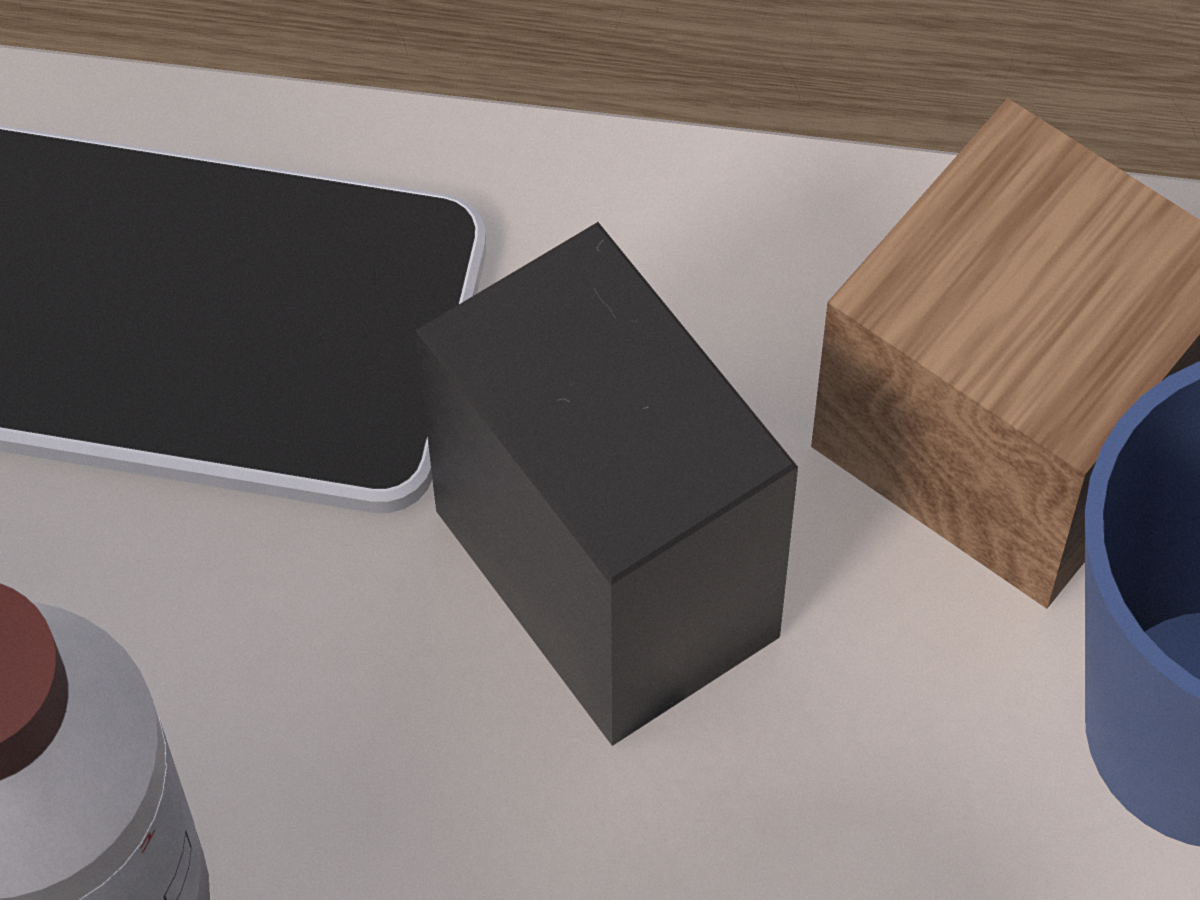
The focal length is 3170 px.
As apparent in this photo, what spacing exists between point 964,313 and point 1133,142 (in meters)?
0.891

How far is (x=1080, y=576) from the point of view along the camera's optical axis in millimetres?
617

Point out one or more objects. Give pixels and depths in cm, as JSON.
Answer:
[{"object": "box", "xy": [607, 480], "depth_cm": 54.5}]

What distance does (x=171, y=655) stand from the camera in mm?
610

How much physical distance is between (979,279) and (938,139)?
87.5 centimetres

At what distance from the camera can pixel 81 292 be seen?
638 mm

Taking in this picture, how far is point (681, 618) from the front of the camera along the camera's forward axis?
1.869ft

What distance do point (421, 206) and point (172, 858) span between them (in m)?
0.161

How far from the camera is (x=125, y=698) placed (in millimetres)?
518

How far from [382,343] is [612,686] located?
97 mm

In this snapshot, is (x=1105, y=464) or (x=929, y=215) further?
(x=929, y=215)

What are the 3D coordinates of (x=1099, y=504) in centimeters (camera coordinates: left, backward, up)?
(-8.4, -53.1, -0.9)

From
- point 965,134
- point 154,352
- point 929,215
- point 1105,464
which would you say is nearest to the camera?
point 1105,464

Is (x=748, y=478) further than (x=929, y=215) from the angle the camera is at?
No

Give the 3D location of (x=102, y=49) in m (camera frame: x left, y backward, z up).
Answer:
(0.231, -1.471, 0.186)

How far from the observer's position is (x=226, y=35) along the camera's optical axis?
1.475 meters

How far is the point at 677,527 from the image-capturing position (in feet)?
1.775

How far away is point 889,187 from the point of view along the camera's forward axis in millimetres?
659
